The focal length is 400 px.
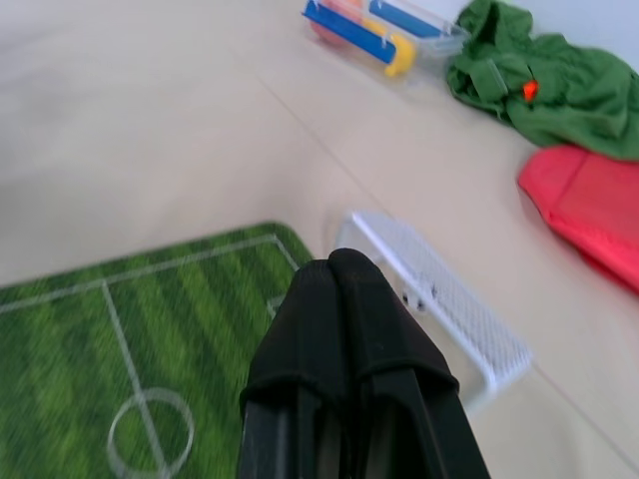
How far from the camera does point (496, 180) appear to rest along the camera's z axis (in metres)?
0.399

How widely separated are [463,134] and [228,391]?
395mm

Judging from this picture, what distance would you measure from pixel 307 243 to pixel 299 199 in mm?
49

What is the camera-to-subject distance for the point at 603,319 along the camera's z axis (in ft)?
0.935

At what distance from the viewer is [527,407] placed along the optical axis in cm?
21.2

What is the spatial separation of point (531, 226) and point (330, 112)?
0.226 m

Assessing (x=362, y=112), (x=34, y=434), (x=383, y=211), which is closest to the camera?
(x=34, y=434)

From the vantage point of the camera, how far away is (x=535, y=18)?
0.564m

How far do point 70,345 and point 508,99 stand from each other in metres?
0.544

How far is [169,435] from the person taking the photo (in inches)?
6.62

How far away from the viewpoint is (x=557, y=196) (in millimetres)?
374

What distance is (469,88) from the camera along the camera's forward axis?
525mm

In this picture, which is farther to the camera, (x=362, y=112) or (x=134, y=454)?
(x=362, y=112)

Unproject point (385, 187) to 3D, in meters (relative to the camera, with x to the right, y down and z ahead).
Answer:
(0.062, -0.045, 0.343)

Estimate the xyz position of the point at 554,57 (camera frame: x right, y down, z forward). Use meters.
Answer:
(0.306, -0.232, 0.499)

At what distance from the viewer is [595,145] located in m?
0.452

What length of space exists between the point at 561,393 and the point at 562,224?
17.5cm

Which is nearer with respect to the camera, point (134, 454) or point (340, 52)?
point (134, 454)

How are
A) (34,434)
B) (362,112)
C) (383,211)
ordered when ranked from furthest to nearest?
(362,112), (383,211), (34,434)

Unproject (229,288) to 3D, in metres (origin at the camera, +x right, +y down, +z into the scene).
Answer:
(-0.049, 0.029, 0.229)

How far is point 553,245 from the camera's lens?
1.113ft

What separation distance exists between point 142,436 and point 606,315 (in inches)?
12.40

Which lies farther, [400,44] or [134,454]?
[400,44]
